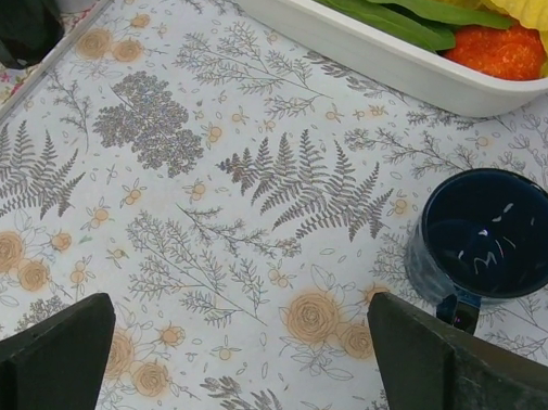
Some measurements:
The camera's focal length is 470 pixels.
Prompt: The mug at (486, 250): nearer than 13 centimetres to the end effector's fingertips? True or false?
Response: false

